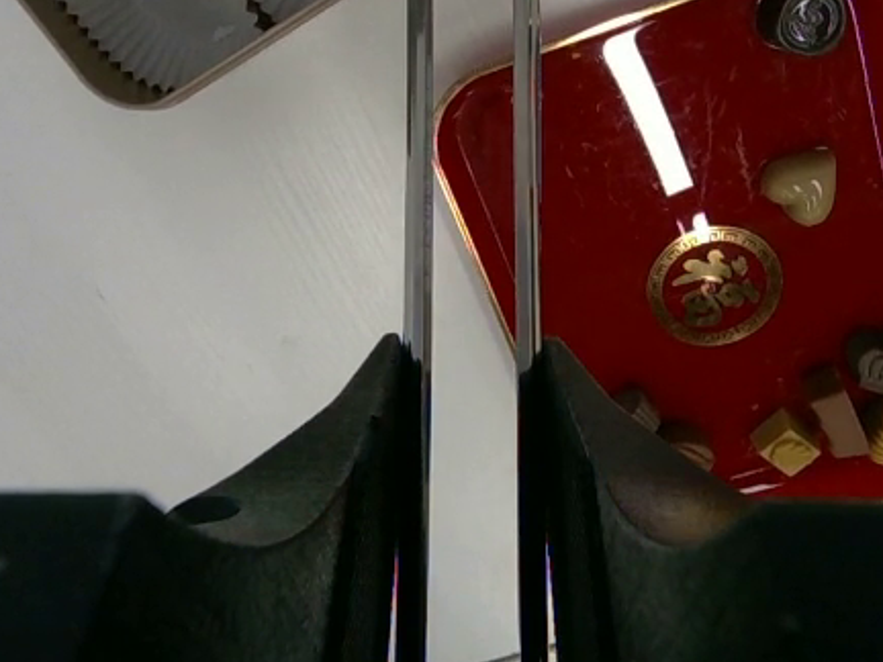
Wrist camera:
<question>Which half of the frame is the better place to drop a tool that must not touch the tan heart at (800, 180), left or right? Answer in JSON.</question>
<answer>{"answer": "left"}</answer>
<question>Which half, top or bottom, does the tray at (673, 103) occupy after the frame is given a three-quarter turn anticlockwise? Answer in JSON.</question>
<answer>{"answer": "bottom"}</answer>
